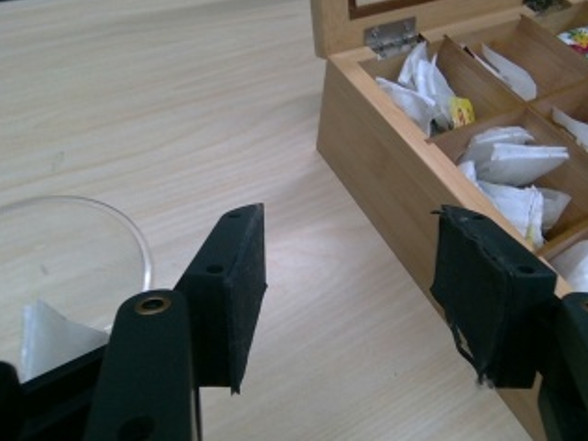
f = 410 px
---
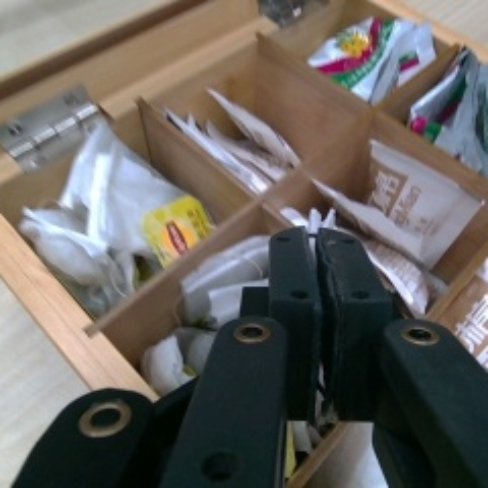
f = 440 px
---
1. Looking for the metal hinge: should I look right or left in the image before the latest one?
Right.
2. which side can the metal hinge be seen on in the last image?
Left.
